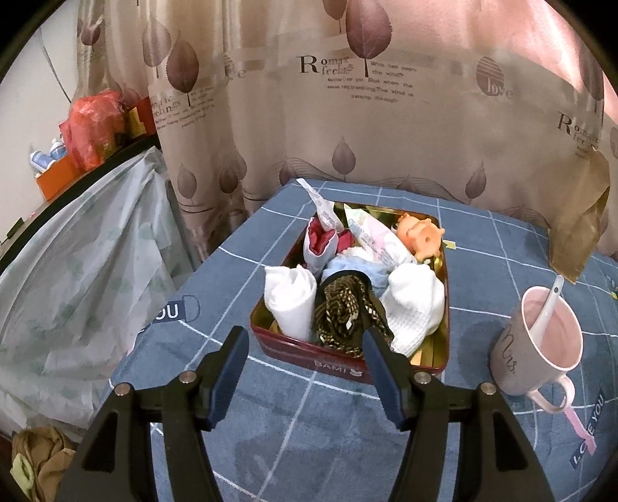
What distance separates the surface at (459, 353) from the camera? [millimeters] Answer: approx. 197 millimeters
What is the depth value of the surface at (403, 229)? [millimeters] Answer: approx. 275 millimeters
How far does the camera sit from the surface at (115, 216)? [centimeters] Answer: approx. 47.1 centimeters
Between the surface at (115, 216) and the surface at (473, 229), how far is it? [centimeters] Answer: approx. 81.7 centimeters
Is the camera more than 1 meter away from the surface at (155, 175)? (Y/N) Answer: N
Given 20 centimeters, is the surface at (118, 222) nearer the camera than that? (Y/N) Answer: N
